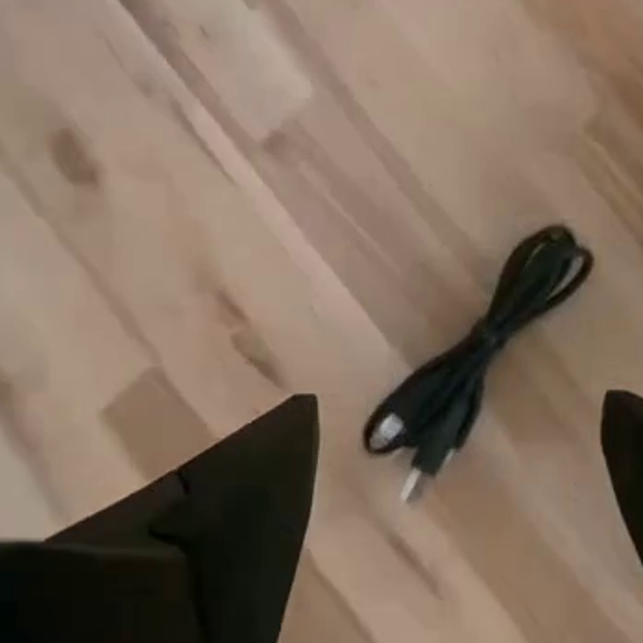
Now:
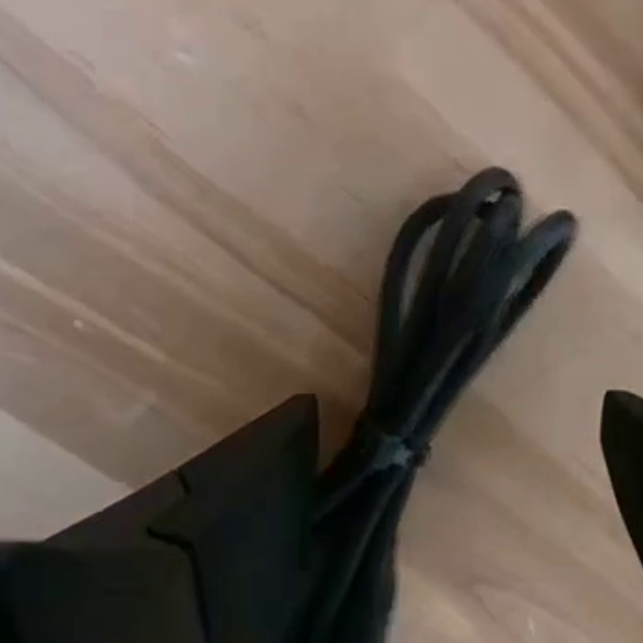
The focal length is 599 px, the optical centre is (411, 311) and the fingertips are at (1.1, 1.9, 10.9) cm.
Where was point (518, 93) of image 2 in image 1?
[591, 199]
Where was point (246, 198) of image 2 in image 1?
[444, 207]
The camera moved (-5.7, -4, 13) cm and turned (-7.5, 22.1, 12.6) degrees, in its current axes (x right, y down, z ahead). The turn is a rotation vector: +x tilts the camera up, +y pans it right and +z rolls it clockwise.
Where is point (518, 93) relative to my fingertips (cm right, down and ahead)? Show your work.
In image 1: (591, 199)
Lens distortion: small
Without the rotation = (591, 199) rotated by (7.5, -22.1, -12.6) degrees = (321, 108)
Parallax in x = 321 - 518 = -197 px
Pixels from centre = 321 - 411 = -90 px
Depth = (focal length * move right - pixels from centre * move ahead) / parallax = (599 * (-5.7) - (-90) * 13) / (-197) = (-3414.3 - (-1170)) / (-197) = -2244.3 / (-197) = 11.4 cm
Right of the camera = (x - centre x) * depth / focal length = (518 - 411) * 11.4 / 599 = 2.0 cm
Down from the camera = (y - centre y) * depth / focal length = (93 - 311) * 11.4 / 599 = -4.1 cm
Offset = (right, down, depth) - fingertips = (2.0, -4.1, 11.4) - (1.1, 1.9, 10.9) = (0.9, -6.0, 0.5) cm
Between the fingers? no
